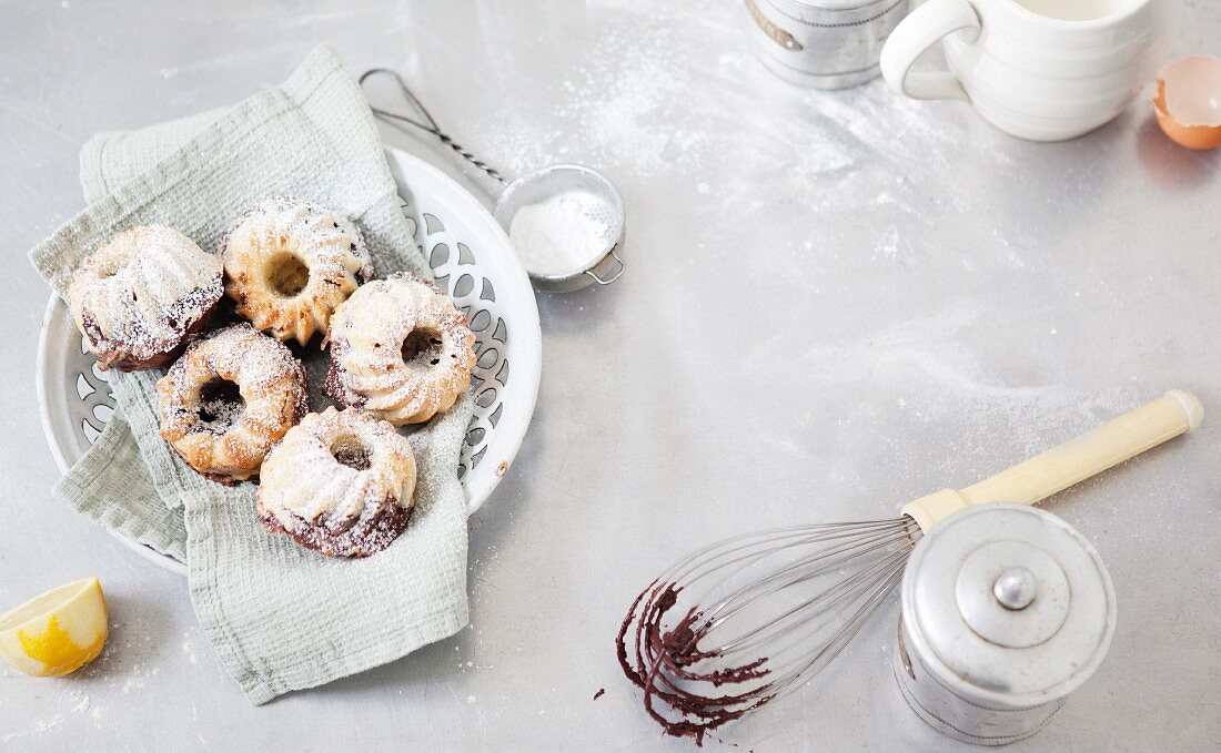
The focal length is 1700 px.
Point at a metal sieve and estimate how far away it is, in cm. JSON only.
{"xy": [534, 193], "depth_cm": 93.1}
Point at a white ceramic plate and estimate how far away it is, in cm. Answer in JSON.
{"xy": [454, 270], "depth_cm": 90.0}
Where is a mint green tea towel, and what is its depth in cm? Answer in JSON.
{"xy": [217, 521], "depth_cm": 83.7}
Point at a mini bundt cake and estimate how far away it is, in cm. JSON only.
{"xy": [339, 484], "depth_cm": 81.7}
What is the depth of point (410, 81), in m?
0.978
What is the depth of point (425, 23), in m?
0.992
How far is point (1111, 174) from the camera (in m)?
0.932
